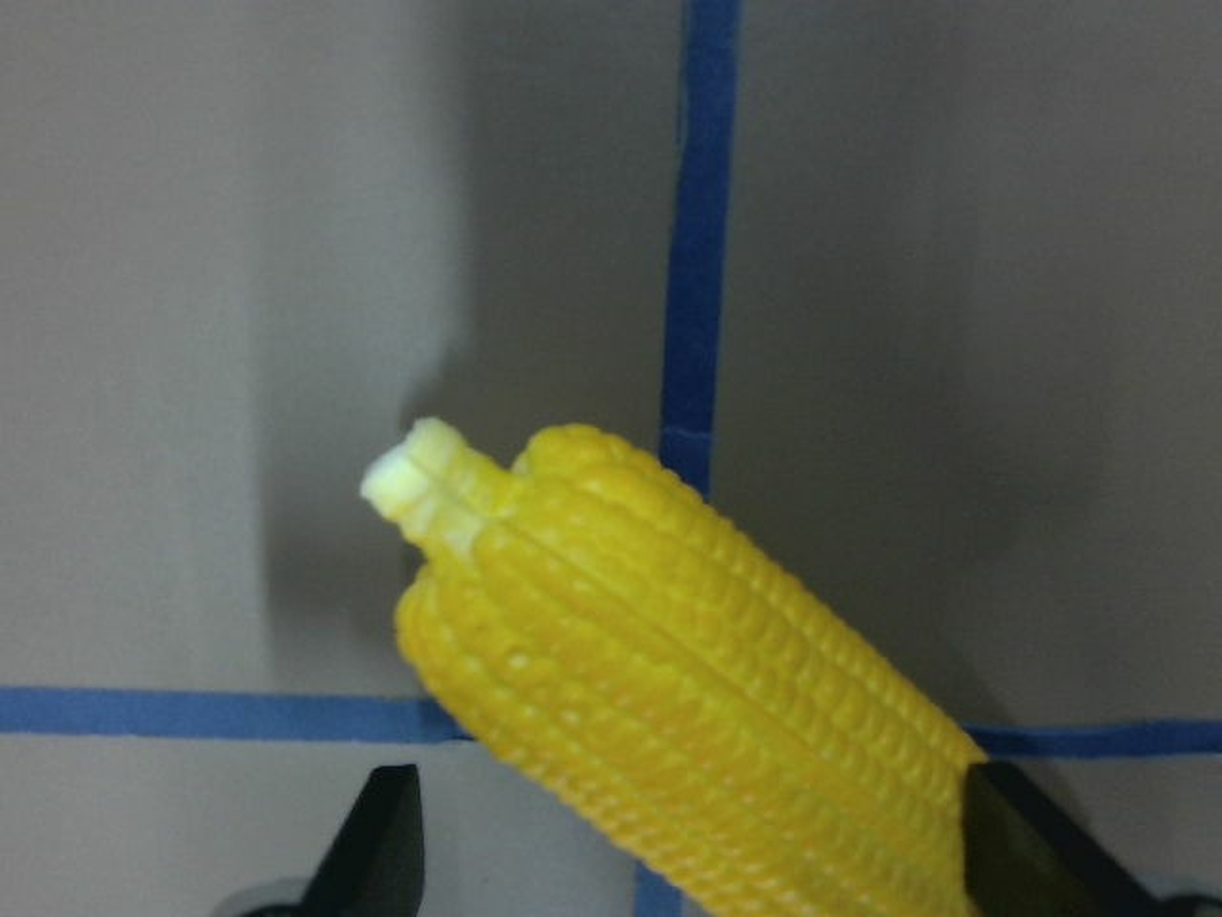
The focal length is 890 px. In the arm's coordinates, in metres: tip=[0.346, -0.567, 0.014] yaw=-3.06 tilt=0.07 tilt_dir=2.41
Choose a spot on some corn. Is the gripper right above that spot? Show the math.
Corn: at (608, 635)
Going straight down, the gripper lands at: (684, 779)
Offset right in the picture ≈ -0.014 m
Offset up in the picture ≈ 0.037 m
Picture right, in the arm's axes = (cos(yaw), sin(yaw)) = (cos(-3.06), sin(-3.06)) = (-0.997, -0.082)
Picture up, in the arm's axes = (-sin(yaw), cos(yaw)) = (0.082, -0.997)
Move = offset right * picture right + offset up * picture up = -0.014 * (-0.997, -0.082) + 0.037 * (0.082, -0.997) = (0.017, -0.036) m
Goal = tip + move = (0.346, -0.567) + (0.017, -0.036) = (0.363, -0.603) m
Distance to move = sqrt(0.017^2 + (-0.036)^2) = 0.040 m
Lined up (within 0.02 m)? 0.040 >= 0.02, so no
